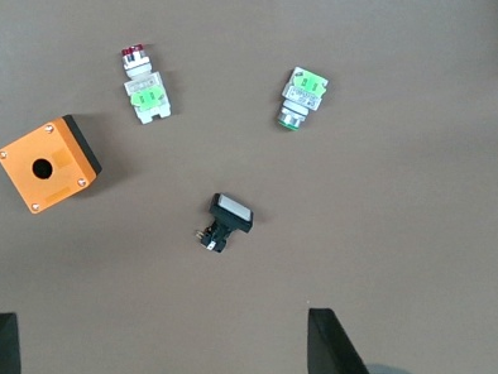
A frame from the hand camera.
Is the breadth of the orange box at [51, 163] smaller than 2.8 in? No.
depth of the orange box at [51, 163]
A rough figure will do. 20 in.
